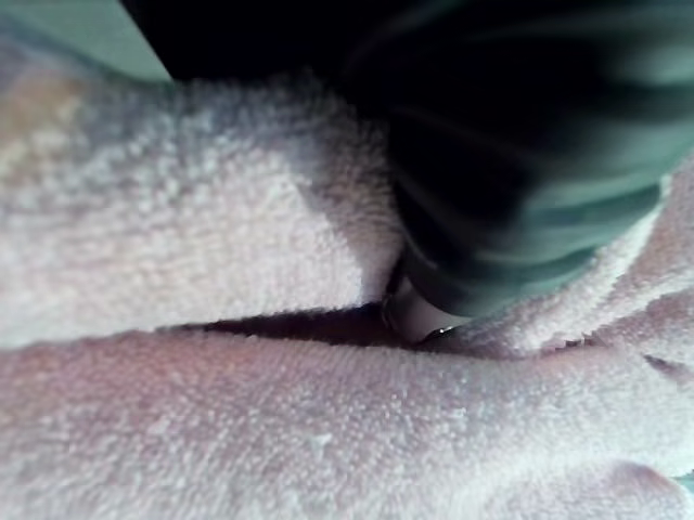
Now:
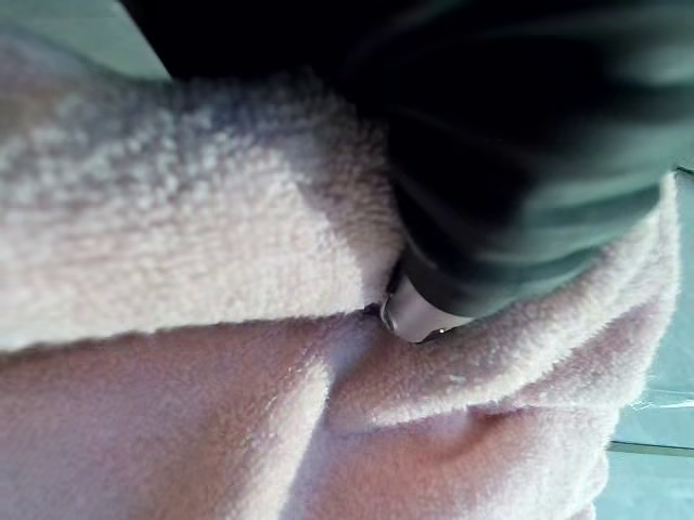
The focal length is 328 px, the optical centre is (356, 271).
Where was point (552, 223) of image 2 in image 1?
on the gripper
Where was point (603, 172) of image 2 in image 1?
on the gripper
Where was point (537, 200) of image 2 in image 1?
on the gripper
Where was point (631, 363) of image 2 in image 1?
out of view
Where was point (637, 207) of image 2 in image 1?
on the gripper
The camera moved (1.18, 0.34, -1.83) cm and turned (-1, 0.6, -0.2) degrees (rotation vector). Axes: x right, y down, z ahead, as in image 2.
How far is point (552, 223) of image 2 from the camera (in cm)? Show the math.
Match in image 1: it moves with the camera, so can't triangulate
Depth by eye: about 6.5 cm
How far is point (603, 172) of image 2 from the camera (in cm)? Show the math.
Match in image 1: it moves with the camera, so can't triangulate
Depth by eye: about 5.8 cm
